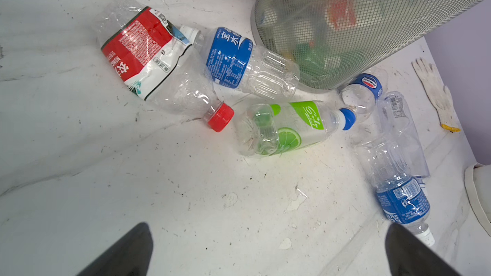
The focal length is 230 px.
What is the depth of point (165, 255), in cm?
22.0
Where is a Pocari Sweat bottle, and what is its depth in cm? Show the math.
Location: (246, 67)
Endpoints: (190, 41), (295, 89)
Apparent size = sqrt((295 - 190)**2 + (89 - 41)**2) = 115 px
Physical size ~ 14.4 cm
Distance from the camera = focal length * physical size / apparent size = 230 * 14.4 / 115 = 28.8 cm
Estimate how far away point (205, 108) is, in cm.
26.5
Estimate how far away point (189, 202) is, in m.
0.25
